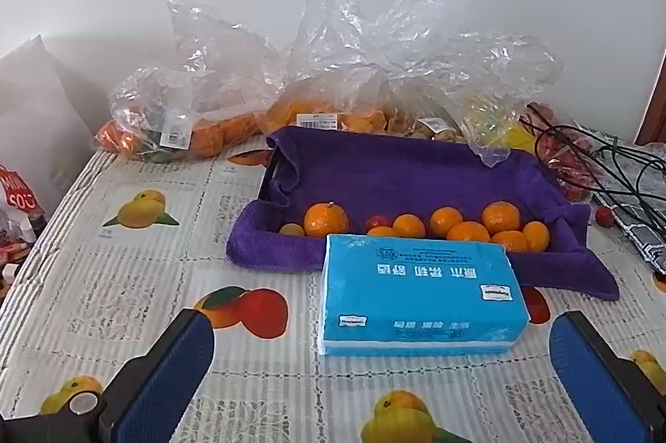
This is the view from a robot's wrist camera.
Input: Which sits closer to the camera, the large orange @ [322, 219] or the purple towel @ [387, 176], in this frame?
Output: The large orange.
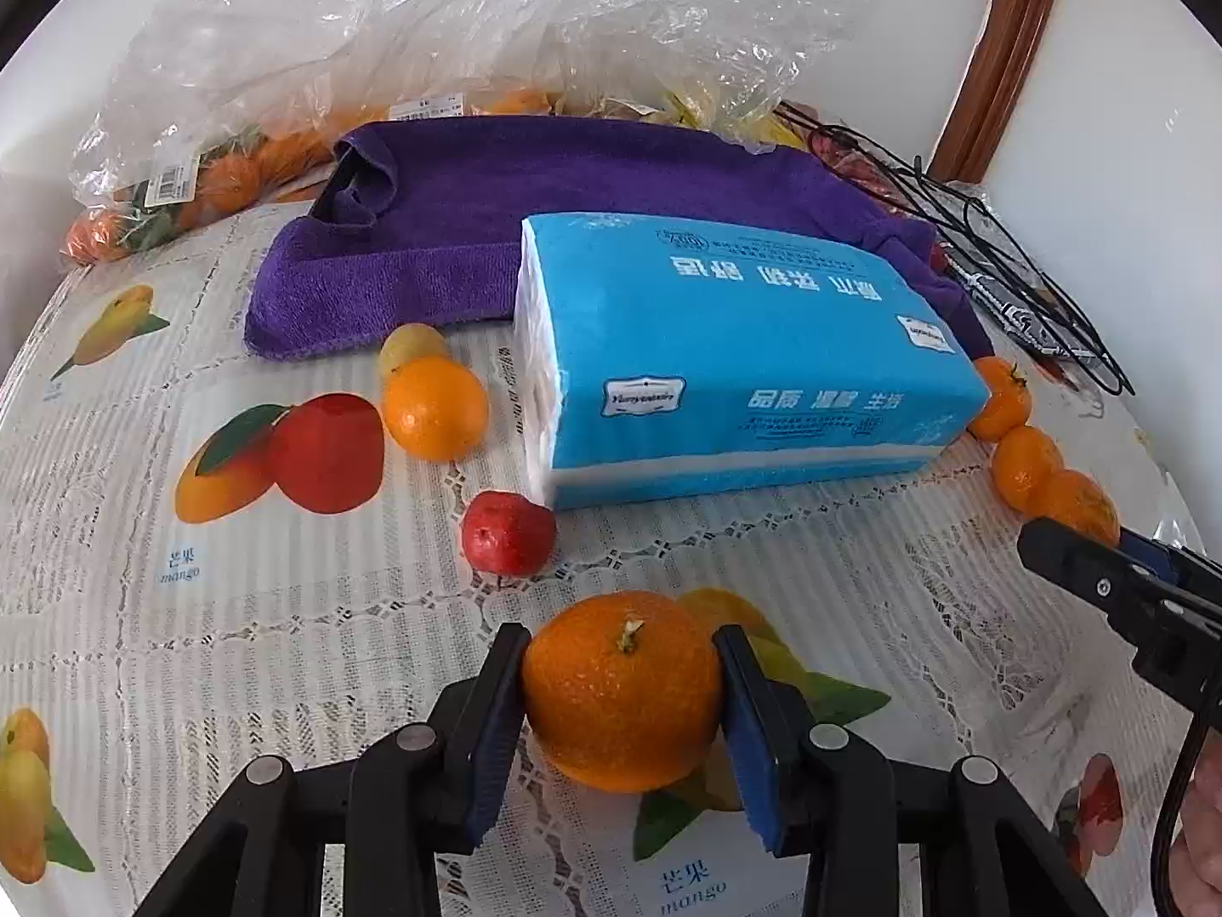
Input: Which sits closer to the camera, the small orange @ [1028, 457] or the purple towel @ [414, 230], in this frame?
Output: The small orange.
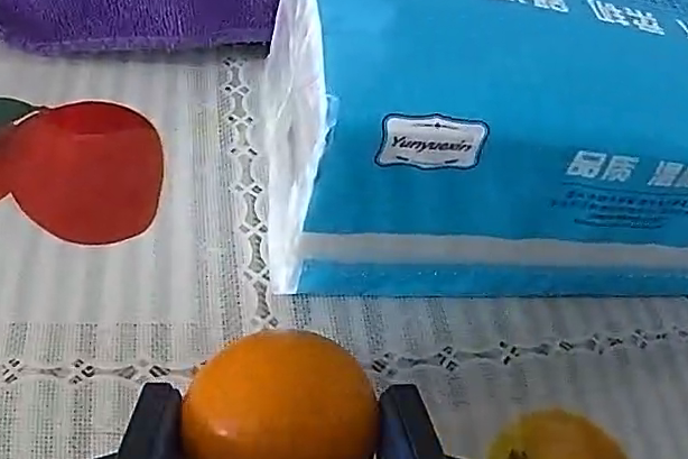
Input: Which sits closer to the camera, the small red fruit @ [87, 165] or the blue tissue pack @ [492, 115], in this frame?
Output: The blue tissue pack.
